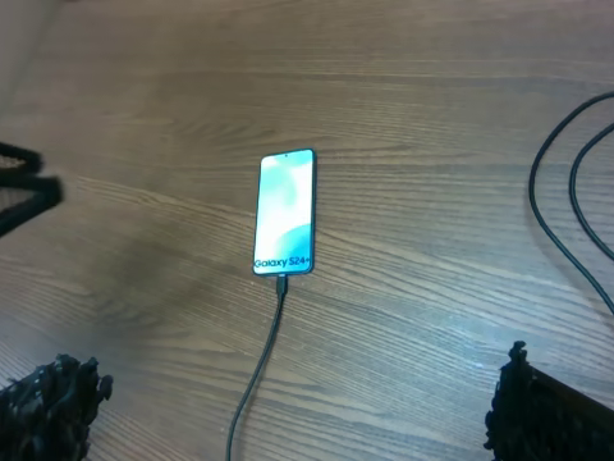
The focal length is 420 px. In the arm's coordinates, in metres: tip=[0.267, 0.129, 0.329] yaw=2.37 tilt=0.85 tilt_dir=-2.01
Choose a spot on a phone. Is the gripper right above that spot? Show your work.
Phone: at (285, 200)
Going straight down, the gripper lands at: (425, 383)
Offset right in the image ~ -0.144 m
Offset up in the image ~ 0.210 m
Image right, in the arm's axes = (cos(yaw), sin(yaw)) = (cos(2.37), sin(2.37)) = (-0.717, 0.697)
Image up, in the arm's axes = (-sin(yaw), cos(yaw)) = (-0.697, -0.717)
Move = offset right * image right + offset up * image up = -0.144 * (-0.717, 0.697) + 0.210 * (-0.697, -0.717) = (-0.043, -0.251) m
Target = tip + move = (0.267, 0.129) + (-0.043, -0.251) = (0.224, -0.122) m
Length of the move = sqrt((-0.043)**2 + (-0.251)**2) = 0.255 m
Lined up (within 0.02 m)? 0.255 >= 0.02, so no
